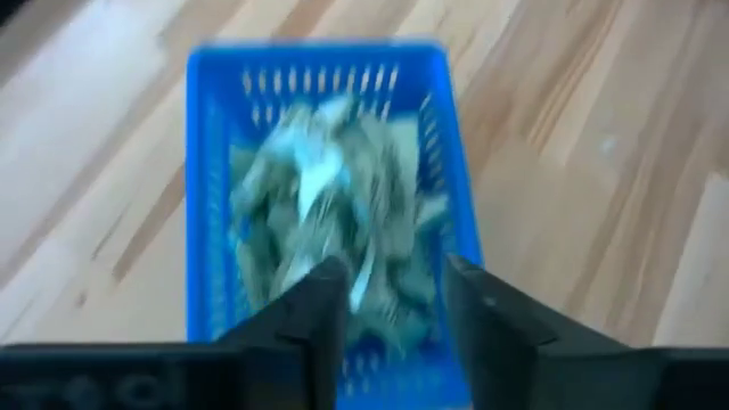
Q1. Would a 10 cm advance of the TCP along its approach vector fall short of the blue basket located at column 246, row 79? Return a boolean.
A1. false

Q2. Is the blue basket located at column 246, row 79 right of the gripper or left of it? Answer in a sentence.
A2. Relative to the gripper, the blue basket located at column 246, row 79 is on the left.

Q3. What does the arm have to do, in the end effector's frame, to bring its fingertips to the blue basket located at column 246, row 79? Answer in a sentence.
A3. Using the gripper's own axes, the move from the fingertips to the blue basket located at column 246, row 79 is 6.5 cm to the left, 5.4 cm up and 7.8 cm forward.

